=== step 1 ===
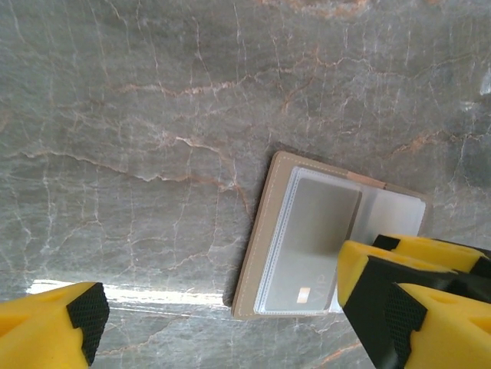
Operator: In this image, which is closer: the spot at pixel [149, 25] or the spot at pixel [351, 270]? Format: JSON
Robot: {"value": "spot at pixel [149, 25]"}
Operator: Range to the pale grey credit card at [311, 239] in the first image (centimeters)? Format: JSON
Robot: {"value_cm": 19.3}
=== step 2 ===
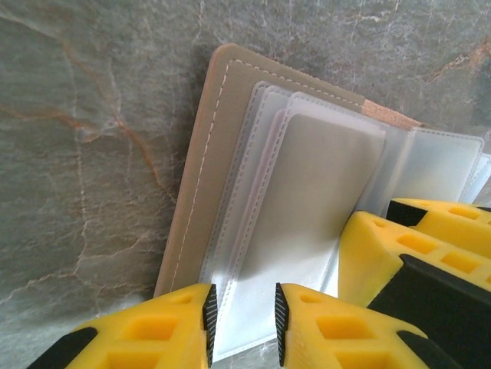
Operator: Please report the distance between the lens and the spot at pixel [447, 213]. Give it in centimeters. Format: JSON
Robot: {"value_cm": 11.7}
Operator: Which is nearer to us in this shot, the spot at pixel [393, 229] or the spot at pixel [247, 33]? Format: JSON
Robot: {"value": "spot at pixel [247, 33]"}
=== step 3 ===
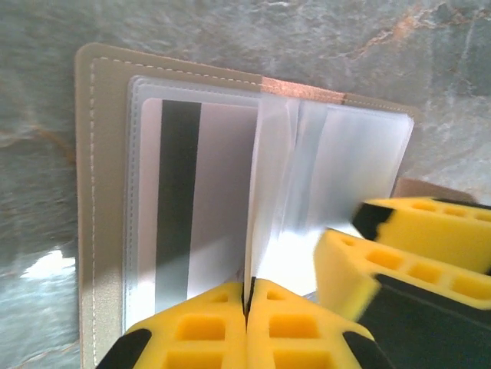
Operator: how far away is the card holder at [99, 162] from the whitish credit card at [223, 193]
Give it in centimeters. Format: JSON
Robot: {"value_cm": 4.3}
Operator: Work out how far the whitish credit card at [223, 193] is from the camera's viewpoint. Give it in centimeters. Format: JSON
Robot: {"value_cm": 11.1}
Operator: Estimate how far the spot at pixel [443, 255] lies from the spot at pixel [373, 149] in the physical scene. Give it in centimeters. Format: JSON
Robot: {"value_cm": 5.8}
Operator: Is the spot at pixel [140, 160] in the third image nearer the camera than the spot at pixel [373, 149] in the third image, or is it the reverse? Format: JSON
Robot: {"value": "spot at pixel [140, 160] in the third image"}
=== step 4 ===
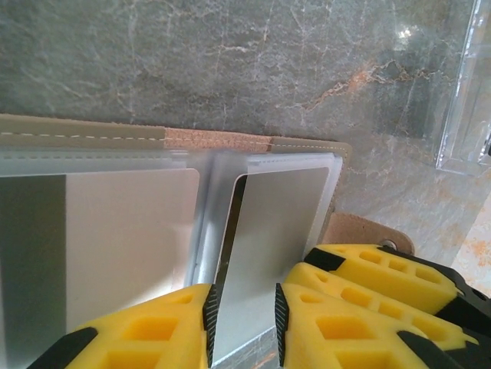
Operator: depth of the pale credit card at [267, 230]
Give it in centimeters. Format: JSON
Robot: {"value_cm": 12.1}
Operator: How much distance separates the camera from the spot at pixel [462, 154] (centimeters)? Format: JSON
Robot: {"value_cm": 26.3}
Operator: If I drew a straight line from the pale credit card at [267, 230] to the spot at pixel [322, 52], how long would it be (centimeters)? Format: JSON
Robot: {"value_cm": 7.3}
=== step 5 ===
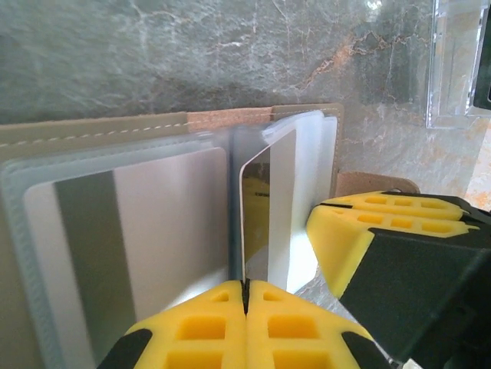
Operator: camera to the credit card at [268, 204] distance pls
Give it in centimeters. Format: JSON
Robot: {"value_cm": 12.5}
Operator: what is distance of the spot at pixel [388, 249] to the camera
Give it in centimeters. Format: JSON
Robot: {"value_cm": 11.1}
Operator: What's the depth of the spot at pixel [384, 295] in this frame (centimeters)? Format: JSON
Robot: {"value_cm": 11.6}
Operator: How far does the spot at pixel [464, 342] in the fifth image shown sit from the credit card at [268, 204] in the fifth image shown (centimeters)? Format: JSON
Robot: {"value_cm": 8.9}
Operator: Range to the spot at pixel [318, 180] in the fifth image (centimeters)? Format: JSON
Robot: {"value_cm": 15.2}
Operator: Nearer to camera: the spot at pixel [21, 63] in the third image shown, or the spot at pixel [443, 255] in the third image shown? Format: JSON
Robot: {"value": "spot at pixel [21, 63] in the third image shown"}
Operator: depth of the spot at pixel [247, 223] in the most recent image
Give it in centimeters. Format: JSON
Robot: {"value_cm": 12.0}
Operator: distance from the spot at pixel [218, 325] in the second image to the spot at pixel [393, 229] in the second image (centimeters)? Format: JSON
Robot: {"value_cm": 7.0}
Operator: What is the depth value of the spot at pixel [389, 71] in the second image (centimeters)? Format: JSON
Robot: {"value_cm": 11.0}
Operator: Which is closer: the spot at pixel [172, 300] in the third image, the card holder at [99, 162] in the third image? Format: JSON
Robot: {"value": "card holder at [99, 162] in the third image"}
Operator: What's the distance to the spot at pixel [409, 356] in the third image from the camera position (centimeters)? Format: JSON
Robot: {"value_cm": 8.3}
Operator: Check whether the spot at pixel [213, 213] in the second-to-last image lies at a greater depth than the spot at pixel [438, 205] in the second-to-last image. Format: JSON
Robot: {"value": false}
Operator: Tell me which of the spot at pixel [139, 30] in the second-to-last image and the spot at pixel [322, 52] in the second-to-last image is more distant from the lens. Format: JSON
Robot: {"value": "spot at pixel [322, 52] in the second-to-last image"}
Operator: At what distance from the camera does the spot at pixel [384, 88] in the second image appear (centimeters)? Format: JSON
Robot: {"value_cm": 11.3}
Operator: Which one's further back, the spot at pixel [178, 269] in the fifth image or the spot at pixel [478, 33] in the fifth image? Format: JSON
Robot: {"value": "spot at pixel [478, 33] in the fifth image"}
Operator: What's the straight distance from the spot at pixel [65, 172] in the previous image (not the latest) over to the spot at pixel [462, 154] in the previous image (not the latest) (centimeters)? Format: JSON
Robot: {"value_cm": 30.5}
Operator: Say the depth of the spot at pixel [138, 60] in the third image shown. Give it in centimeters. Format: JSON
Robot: {"value_cm": 8.5}
